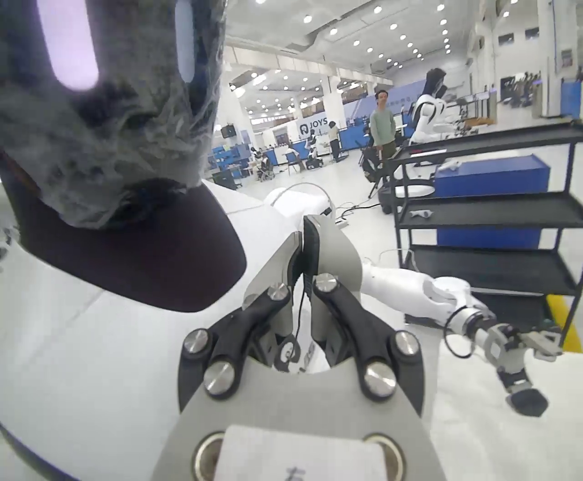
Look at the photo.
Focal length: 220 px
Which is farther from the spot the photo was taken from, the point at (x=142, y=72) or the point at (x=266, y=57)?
The point at (x=266, y=57).

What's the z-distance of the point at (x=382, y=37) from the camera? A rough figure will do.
Approx. 5.3 meters.

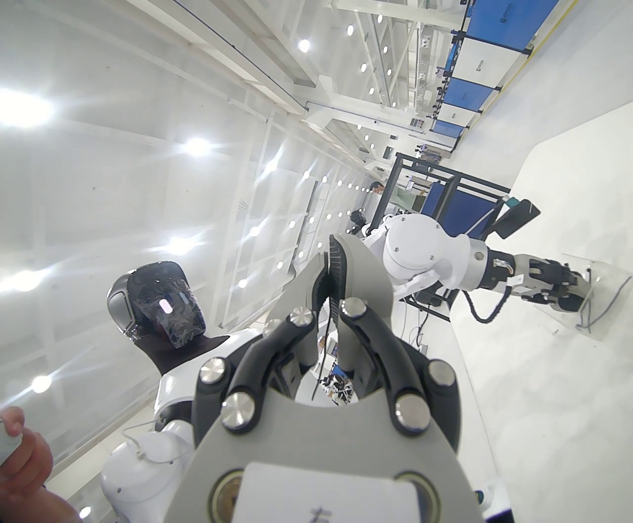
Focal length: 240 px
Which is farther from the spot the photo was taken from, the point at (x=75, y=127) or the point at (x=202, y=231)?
The point at (x=202, y=231).

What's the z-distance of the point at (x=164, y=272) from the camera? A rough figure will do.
Approx. 0.6 meters.

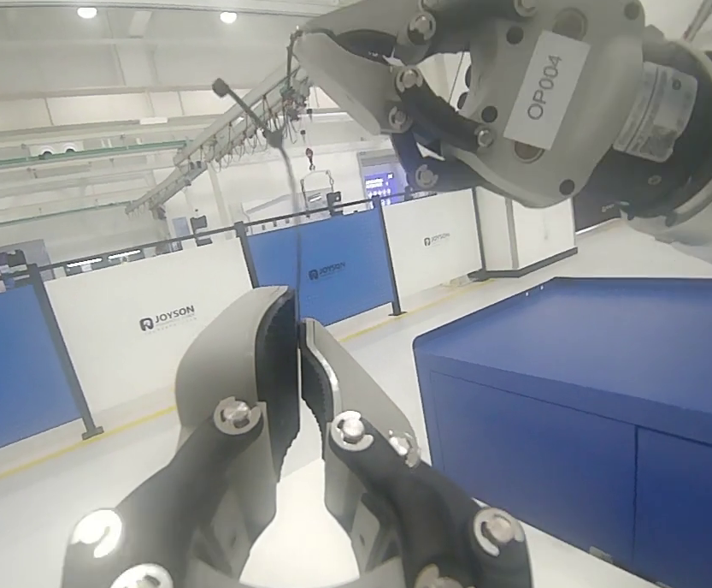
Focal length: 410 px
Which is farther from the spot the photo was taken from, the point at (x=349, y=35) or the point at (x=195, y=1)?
The point at (x=195, y=1).

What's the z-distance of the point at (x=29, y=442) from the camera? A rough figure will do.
Approx. 2.4 meters.

